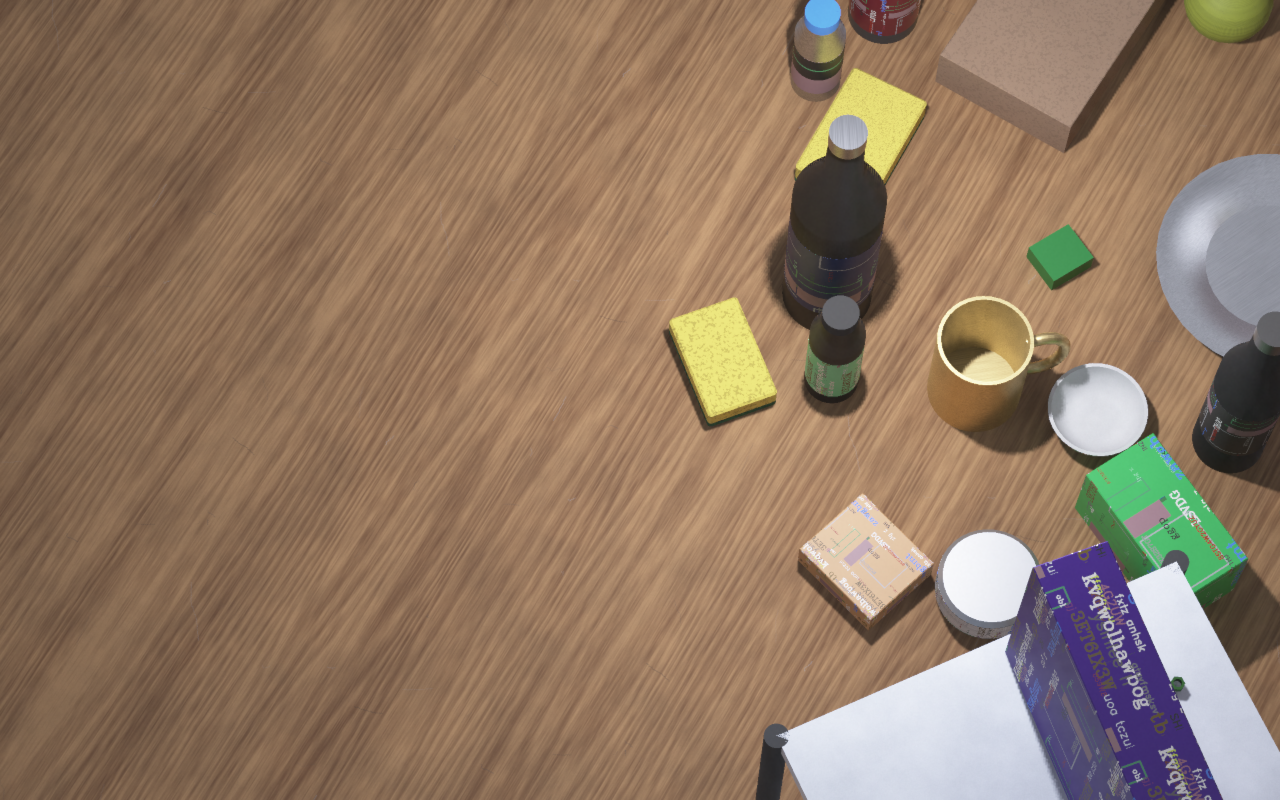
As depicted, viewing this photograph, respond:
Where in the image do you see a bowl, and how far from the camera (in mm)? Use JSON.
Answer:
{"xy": [1097, 409], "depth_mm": 2892}

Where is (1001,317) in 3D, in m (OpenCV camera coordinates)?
(0.297, -0.068, 2.846)

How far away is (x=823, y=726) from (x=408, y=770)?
417mm

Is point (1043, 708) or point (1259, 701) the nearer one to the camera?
point (1043, 708)

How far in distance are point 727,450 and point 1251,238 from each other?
1.601 ft

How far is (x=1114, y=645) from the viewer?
7.679 feet

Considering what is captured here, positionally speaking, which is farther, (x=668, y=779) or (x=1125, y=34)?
(x=1125, y=34)

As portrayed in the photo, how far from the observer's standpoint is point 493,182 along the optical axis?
9.756 ft

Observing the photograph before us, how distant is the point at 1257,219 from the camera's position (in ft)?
9.709

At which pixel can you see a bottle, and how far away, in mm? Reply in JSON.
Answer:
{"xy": [834, 226], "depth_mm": 2740}

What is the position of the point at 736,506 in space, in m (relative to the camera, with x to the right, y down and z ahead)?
(0.080, 0.088, 2.862)

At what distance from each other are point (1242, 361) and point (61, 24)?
106.8 centimetres

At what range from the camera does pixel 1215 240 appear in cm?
295.2

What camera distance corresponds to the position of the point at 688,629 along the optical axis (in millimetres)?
2821

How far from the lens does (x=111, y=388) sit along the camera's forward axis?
289.9 cm

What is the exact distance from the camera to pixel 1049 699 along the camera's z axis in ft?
8.018

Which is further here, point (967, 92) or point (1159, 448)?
point (967, 92)

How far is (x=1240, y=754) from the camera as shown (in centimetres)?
250.5

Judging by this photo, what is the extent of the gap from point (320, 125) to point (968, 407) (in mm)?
616
